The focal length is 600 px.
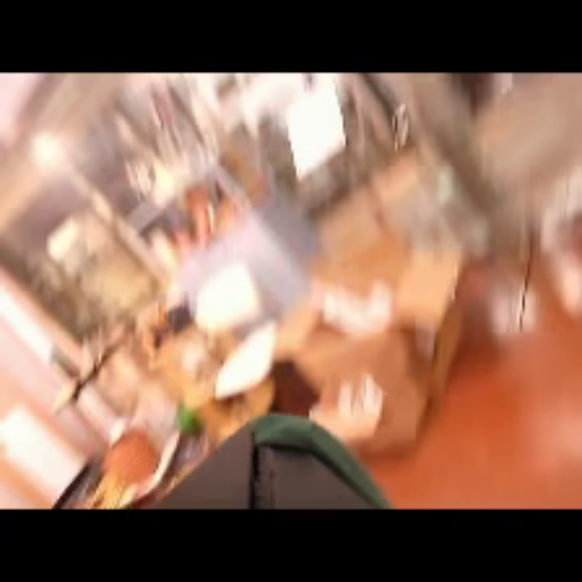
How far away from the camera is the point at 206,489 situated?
0.140 m
